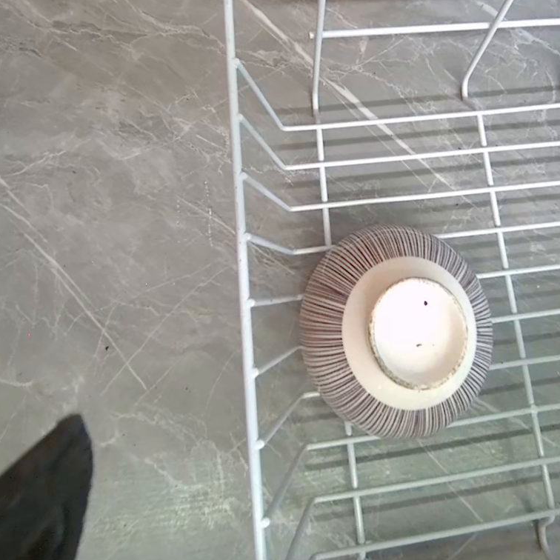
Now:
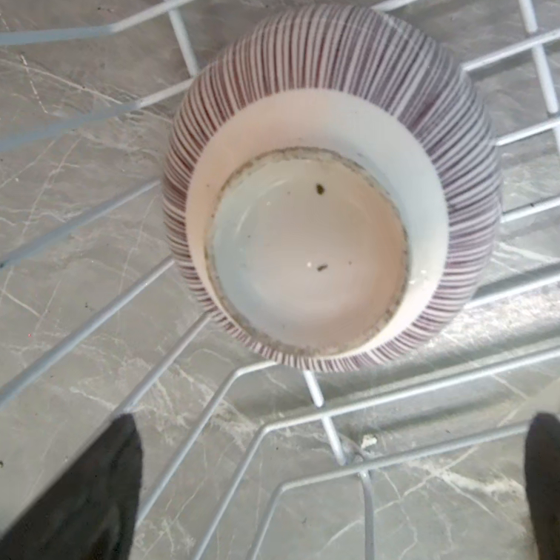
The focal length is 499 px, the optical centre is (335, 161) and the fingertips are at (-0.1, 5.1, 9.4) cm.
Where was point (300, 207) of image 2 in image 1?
[414, 311]
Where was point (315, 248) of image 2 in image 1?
[417, 334]
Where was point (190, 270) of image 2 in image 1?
[333, 341]
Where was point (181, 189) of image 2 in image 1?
[340, 295]
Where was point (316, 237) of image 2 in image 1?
[419, 329]
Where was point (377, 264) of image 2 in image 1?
[448, 348]
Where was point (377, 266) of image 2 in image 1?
[448, 348]
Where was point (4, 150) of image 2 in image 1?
[173, 261]
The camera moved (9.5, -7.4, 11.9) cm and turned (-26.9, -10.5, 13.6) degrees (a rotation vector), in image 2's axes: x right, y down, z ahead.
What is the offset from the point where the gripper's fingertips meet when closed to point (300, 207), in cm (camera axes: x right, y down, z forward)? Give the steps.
In image 1: (414, 311)
Lens distortion: small
Corrected for the turn = (414, 311) rotated by (26.9, 10.5, -13.6) degrees = (516, 39)
Parallax in x = 516 - 300 = 216 px
Pixels from centre = 516 - 335 = 181 px
Depth = (focal length · move right - pixels from centre · move ahead) / parallax = (499 · 9.5 - 181 · 11.9) / 216 = (4740.5 - 2153.9) / 216 = 2586.6 / 216 = 12.0 cm
Right of the camera = (x - centre x) · depth / focal length = (300 - 335) · 12.0 / 499 = -0.8 cm
Down from the camera = (y - centre y) · depth / focal length = (207 - 161) · 12.0 / 499 = 1.1 cm
From the fingertips = (right, down, depth) - fingertips = (-0.8, 1.1, 12.0) - (-0.1, 5.1, 9.4) = (-0.7, -4.0, 2.6) cm
Between the fingers? no
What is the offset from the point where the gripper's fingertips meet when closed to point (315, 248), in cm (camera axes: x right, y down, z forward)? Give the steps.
In image 1: (417, 334)
Lens distortion: small
Corrected for the turn = (417, 334) rotated by (26.9, 10.5, -13.6) degrees = (522, 61)
Parallax in x = 522 - 315 = 207 px
Pixels from centre = 522 - 335 = 187 px
Depth = (focal length · move right - pixels from centre · move ahead) / parallax = (499 · 9.5 - 187 · 11.9) / 207 = (4740.5 - 2225.3) / 207 = 2515.2 / 207 = 12.2 cm
Right of the camera = (x - centre x) · depth / focal length = (315 - 335) · 12.2 / 499 = -0.5 cm
Down from the camera = (y - centre y) · depth / focal length = (248 - 161) · 12.2 / 499 = 2.1 cm
From the fingertips = (right, down, depth) - fingertips = (-0.5, 2.1, 12.2) - (-0.1, 5.1, 9.4) = (-0.4, -3.0, 2.8) cm
Between the fingers? no
